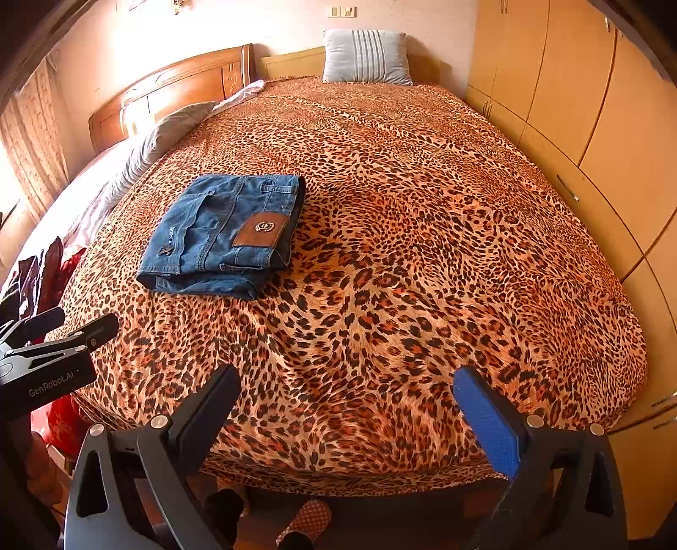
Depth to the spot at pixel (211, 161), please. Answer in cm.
about 50.5 centimeters
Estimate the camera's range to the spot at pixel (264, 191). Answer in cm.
about 34.0 centimeters
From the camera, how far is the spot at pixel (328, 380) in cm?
about 23.4 centimeters
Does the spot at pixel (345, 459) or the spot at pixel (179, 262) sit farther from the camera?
the spot at pixel (179, 262)
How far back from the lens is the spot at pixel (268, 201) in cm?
about 33.3 centimeters
